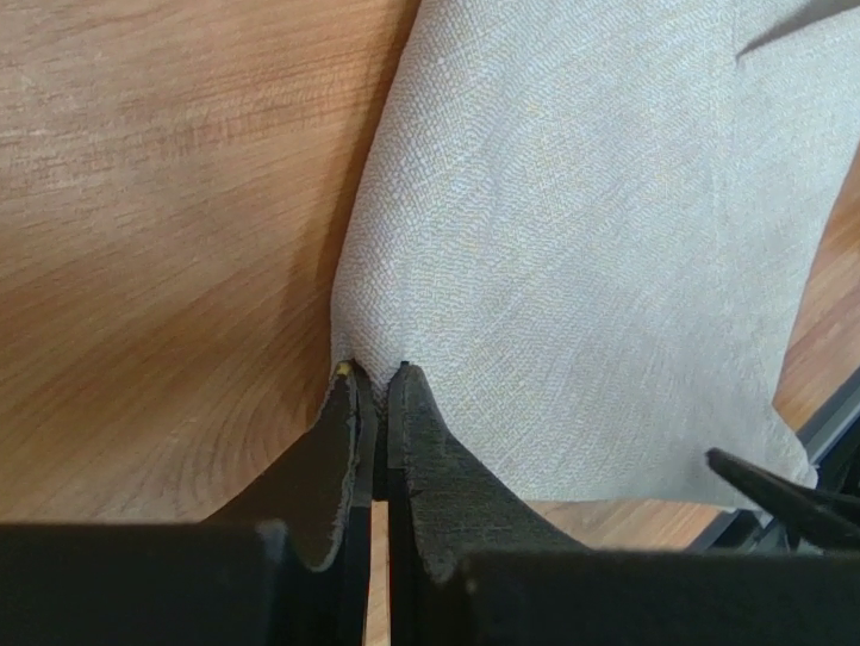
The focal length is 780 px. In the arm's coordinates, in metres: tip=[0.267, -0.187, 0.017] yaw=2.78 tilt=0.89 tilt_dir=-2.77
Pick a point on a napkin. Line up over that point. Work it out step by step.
Napkin: pixel (615, 190)
Spot straight below the gripper: (340, 364)
Gap right in the picture ~ 0.085 m
Gap up in the picture ~ 0.026 m
Picture right, in the arm's axes = (cos(yaw), sin(yaw)) = (cos(2.78), sin(2.78)) = (-0.935, 0.354)
Picture up, in the arm's axes = (-sin(yaw), cos(yaw)) = (-0.354, -0.935)
Move = gap right * picture right + gap up * picture up = 0.085 * (-0.935, 0.354) + 0.026 * (-0.354, -0.935) = (-0.089, 0.006) m
Goal = tip + move = (0.267, -0.187) + (-0.089, 0.006) = (0.178, -0.181) m
Length of the move = sqrt((-0.089)**2 + 0.006**2) = 0.089 m
Lined up before the move (within 0.02 m)? 0.089 >= 0.02, so no
